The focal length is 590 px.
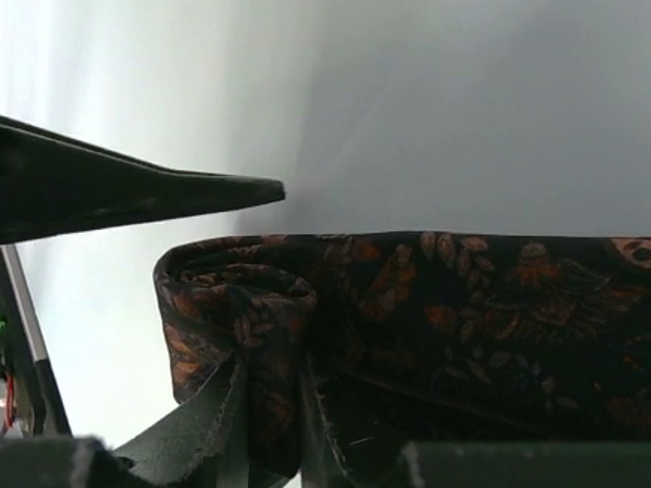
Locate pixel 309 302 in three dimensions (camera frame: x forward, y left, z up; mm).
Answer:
(137, 3, -14)

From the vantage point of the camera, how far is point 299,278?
0.493 ft

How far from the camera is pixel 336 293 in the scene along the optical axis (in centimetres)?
14.0

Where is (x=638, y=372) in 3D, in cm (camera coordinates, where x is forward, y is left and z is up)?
(9.6, -5.0, -2.1)

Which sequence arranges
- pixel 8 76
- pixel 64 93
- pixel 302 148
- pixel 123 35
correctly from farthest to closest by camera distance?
pixel 8 76, pixel 64 93, pixel 123 35, pixel 302 148

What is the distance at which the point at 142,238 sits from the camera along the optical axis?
276mm

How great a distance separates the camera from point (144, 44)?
262 mm

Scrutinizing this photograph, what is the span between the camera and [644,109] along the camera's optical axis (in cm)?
10.2

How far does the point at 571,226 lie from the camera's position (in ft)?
0.37

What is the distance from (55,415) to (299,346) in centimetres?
39.6

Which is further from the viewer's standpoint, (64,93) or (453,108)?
(64,93)

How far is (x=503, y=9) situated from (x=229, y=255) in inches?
3.46

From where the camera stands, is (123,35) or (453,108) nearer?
(453,108)

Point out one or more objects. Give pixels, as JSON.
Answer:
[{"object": "tie", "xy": [511, 318]}]

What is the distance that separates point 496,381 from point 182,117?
171mm

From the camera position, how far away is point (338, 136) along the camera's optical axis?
0.536ft

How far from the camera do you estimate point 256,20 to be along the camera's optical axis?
0.19 m

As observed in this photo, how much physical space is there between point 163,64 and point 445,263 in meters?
0.18
